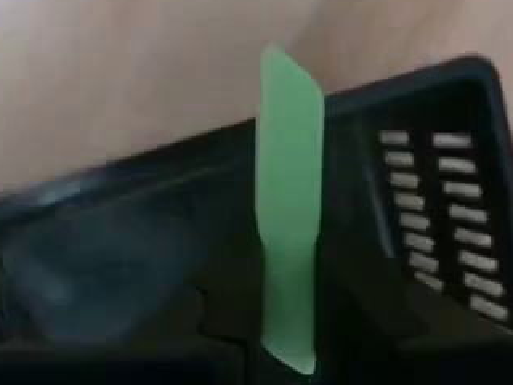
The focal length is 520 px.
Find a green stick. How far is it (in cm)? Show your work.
Position in the image: (289, 201)
Endpoints: (256, 209), (322, 211)
Apparent size = √((322 − 256)² + (211 − 209)²) = 66 px
Physical size ≈ 1.1 cm
Distance from the camera = focal length × physical size / apparent size = 520 × 1.1 / 66 = 8.7 cm
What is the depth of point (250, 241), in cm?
8.9
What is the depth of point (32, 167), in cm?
15.9
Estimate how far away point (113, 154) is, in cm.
16.3
